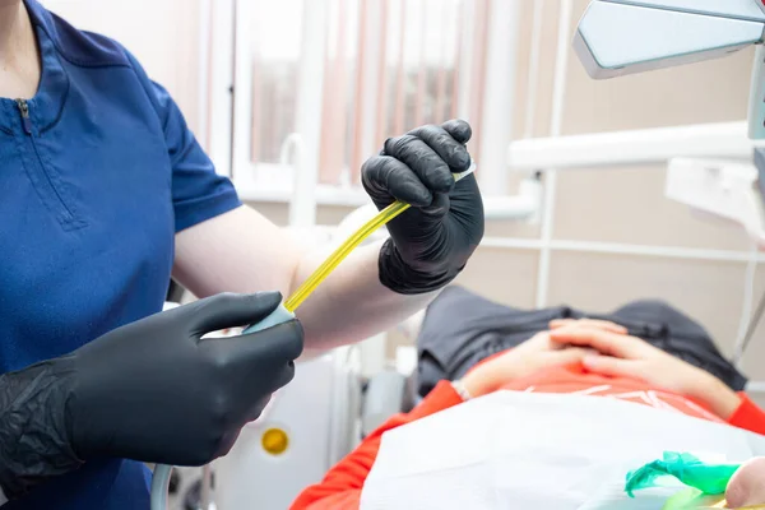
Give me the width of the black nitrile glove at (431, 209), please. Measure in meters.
approximately 0.11 meters
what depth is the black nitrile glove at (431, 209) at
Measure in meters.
approximately 1.21 meters
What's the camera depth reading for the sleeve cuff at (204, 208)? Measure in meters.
approximately 1.43 meters
